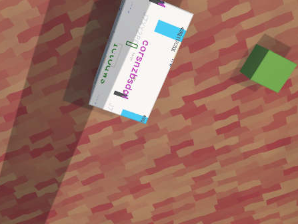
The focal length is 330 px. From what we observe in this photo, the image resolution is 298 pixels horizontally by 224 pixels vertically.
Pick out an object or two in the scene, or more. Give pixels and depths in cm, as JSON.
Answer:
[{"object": "block", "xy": [267, 68], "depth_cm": 34.8}, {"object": "box", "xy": [138, 54], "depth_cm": 28.7}]

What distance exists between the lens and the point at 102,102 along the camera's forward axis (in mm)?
300

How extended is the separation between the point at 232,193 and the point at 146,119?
202 millimetres

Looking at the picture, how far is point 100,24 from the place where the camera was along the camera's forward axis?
349mm

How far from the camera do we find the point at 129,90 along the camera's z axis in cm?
29.8

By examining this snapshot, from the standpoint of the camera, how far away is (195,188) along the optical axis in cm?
43.5

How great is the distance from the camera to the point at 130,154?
40.8 centimetres

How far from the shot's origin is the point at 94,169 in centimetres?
41.1

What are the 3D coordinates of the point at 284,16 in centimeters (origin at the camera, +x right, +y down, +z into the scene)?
(14.2, -10.0, 36.5)

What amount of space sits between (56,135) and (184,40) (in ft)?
0.61

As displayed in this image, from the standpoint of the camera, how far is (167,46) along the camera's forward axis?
28.7cm

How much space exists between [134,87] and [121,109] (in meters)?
0.02

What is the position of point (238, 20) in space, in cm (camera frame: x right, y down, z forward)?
(9.4, -9.6, 36.1)

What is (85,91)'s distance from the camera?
1.224ft
